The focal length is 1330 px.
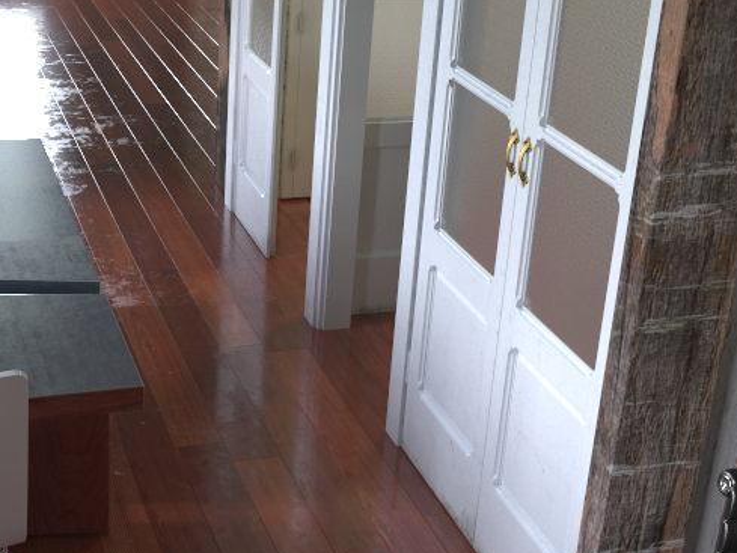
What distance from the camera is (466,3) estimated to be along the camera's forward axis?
3.35 m

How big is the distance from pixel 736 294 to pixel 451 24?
138cm

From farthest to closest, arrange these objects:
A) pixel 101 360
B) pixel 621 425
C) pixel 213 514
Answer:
pixel 213 514
pixel 101 360
pixel 621 425

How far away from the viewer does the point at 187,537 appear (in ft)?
11.4

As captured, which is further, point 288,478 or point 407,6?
point 407,6

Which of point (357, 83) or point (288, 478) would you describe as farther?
point (357, 83)

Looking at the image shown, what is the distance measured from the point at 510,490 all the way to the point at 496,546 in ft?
0.56

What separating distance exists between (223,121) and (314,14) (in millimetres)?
622

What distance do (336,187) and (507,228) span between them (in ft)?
4.40

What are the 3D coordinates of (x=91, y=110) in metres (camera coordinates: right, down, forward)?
(-1.43, -0.85, 6.81)

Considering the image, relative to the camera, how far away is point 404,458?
392 cm

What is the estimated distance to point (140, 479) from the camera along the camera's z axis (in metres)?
3.71

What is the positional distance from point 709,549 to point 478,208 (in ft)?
3.81

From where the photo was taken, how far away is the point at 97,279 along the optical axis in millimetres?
3318

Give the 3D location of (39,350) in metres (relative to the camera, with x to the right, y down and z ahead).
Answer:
(-0.73, 0.16, 2.95)

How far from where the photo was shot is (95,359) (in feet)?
9.62

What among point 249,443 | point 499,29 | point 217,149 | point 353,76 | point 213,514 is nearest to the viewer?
point 499,29

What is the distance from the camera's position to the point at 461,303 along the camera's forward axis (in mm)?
3507

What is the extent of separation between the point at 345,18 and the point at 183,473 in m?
1.52

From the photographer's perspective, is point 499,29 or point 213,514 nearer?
point 499,29

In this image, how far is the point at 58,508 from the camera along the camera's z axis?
3.40 m

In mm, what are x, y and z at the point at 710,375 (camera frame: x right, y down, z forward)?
(574, 166, 2269)

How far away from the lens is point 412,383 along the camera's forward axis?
3.85 meters
